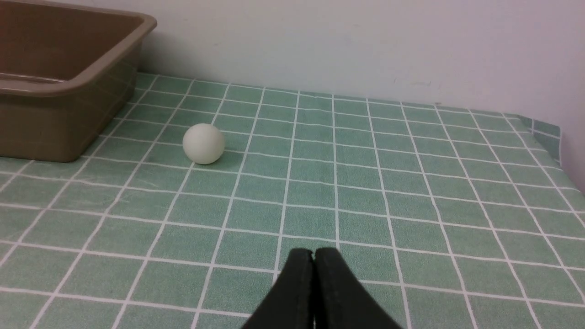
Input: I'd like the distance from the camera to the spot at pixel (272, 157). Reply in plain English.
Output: Close to 44.4 centimeters.
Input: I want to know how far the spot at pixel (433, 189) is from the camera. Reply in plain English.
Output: 42.7 centimeters.
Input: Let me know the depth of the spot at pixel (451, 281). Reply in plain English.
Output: About 32.6 centimeters.
